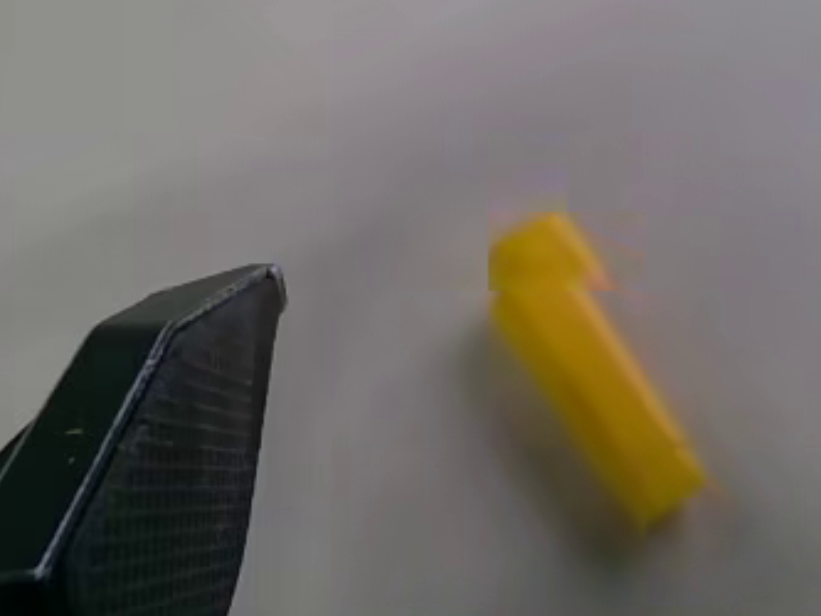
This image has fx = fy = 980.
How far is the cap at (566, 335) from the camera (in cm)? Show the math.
Actual size ≈ 3.8 cm
Opposite edges: (511, 226), (660, 521)
Size in the image = √((660 - 511)² + (521 - 226)²) = 330 px
Distance = focal length × actual size / size in the image = 980 × 3.8 / 330 = 11.3 cm
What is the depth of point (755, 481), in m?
0.106
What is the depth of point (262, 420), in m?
0.098
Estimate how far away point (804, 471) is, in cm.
10.6
